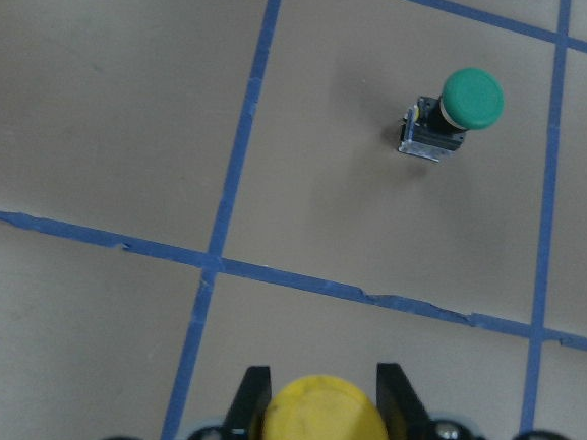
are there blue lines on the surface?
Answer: yes, forming a grid
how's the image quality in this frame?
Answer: a bit soft, evenly lit
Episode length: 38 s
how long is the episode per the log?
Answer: 38 s
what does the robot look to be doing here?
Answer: It seems to be handling or placing push-button-like parts on a surface marked with a blue grid.
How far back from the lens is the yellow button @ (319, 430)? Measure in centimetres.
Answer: approx. 13.1 cm
